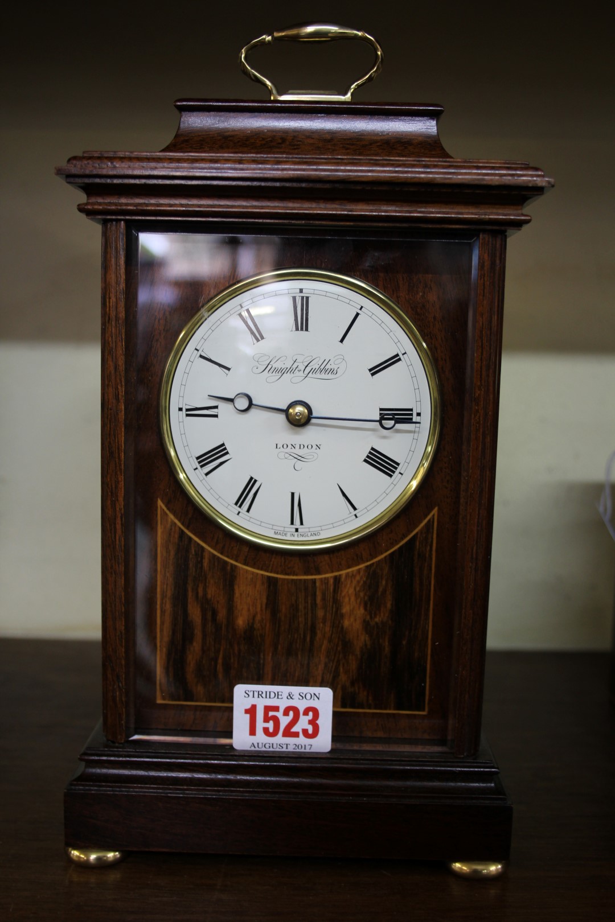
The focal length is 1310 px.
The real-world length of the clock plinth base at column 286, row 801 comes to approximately 158 mm.
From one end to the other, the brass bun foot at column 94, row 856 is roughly 20 mm.
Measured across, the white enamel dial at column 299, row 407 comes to 98 mm.
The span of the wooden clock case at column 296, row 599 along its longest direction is 265 mm.
